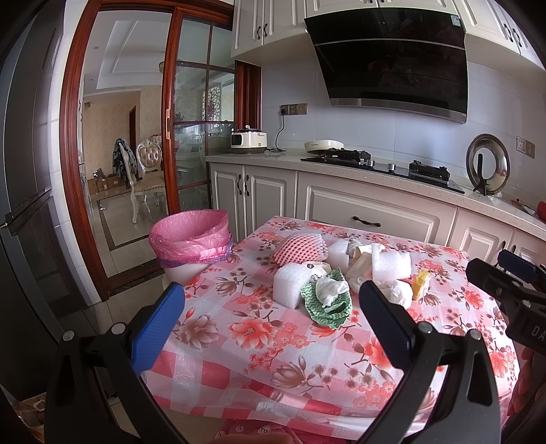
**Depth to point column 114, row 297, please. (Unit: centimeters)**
110.6

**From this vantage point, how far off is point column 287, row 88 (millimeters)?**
1458

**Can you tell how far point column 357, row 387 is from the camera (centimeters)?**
22.3

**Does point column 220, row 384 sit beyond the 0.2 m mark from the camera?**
yes

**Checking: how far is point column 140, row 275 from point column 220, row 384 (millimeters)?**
1505

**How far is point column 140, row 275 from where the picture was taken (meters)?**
1.383

